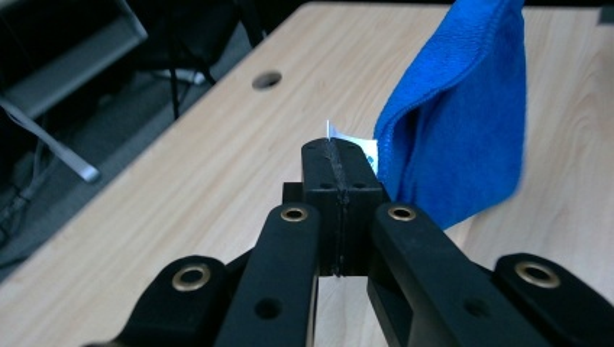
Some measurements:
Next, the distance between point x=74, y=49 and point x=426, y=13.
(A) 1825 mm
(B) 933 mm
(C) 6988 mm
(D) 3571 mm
A
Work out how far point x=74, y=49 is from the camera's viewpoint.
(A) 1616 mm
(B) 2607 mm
A
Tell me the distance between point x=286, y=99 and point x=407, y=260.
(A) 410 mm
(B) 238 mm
A
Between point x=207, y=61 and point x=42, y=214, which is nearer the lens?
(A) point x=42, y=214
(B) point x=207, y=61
B
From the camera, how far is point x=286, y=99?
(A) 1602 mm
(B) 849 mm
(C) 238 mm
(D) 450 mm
D
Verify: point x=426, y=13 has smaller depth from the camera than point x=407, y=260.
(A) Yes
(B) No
B
